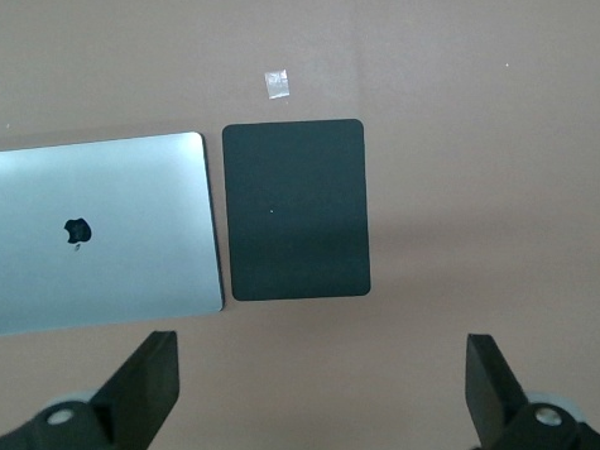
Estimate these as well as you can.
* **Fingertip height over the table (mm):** 405
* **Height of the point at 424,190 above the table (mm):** 0
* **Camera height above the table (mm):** 565
